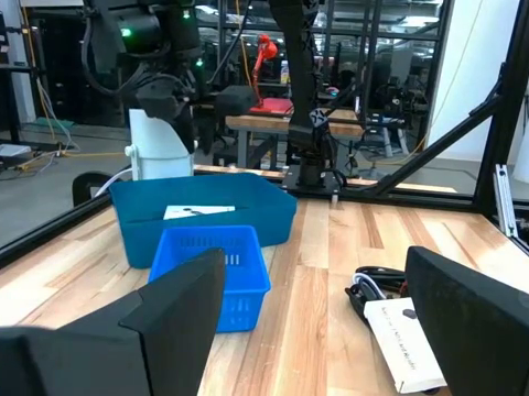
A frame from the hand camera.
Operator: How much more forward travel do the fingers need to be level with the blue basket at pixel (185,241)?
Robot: 31.2 cm
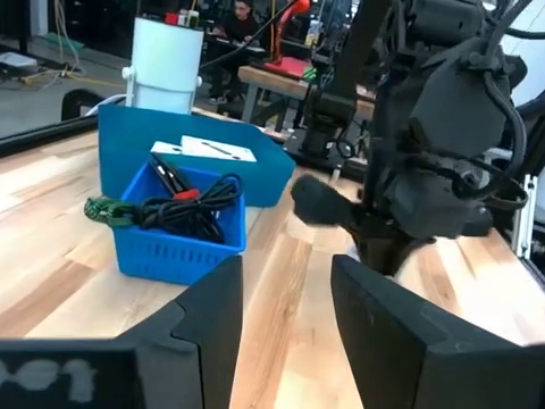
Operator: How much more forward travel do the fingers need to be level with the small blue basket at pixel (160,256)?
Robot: 17.9 cm
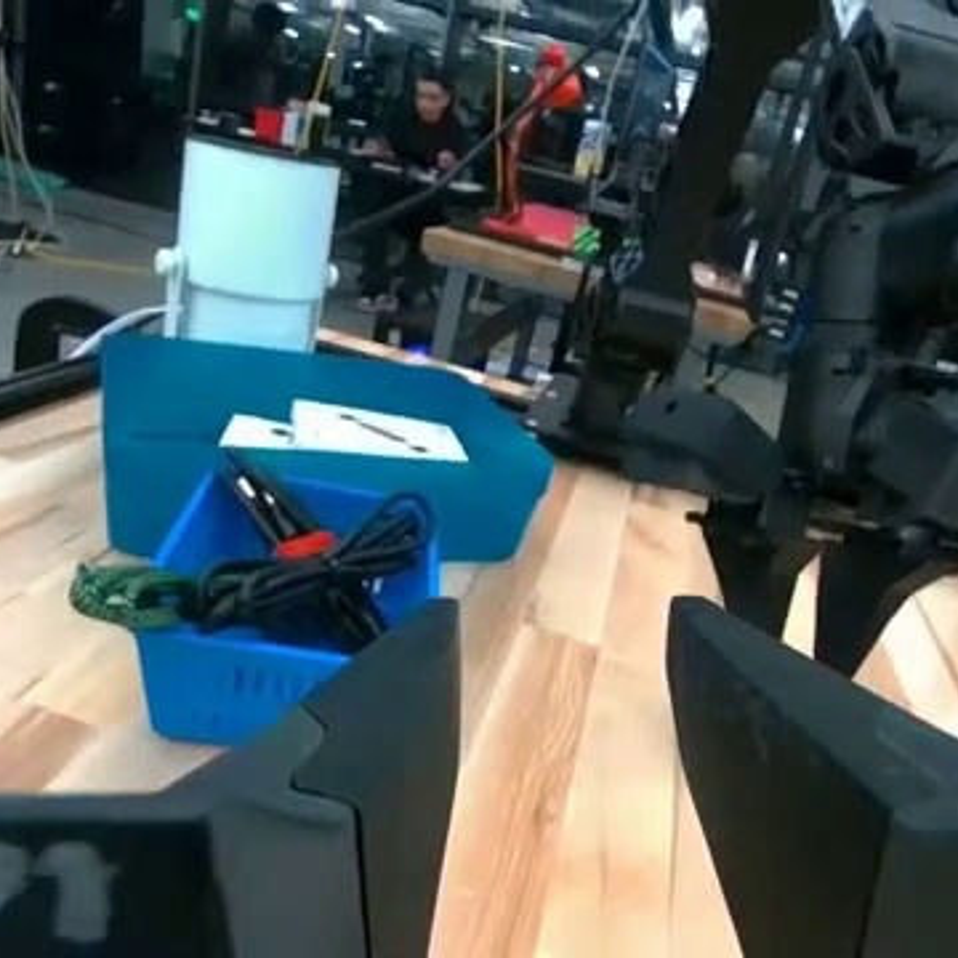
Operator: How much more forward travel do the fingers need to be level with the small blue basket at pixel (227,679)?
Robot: 16.9 cm
